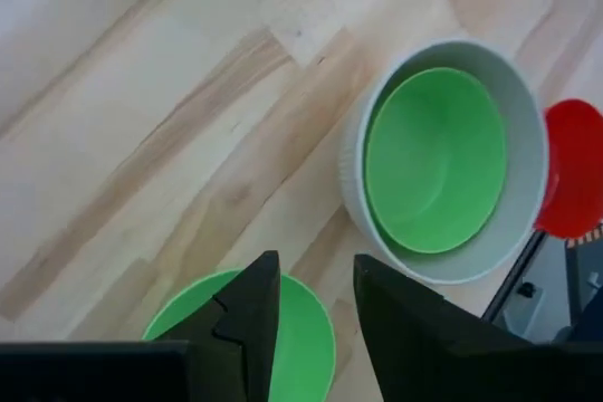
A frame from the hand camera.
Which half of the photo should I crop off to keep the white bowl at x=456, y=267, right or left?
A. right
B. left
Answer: B. left
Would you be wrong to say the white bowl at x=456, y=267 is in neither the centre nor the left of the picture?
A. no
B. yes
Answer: A. no
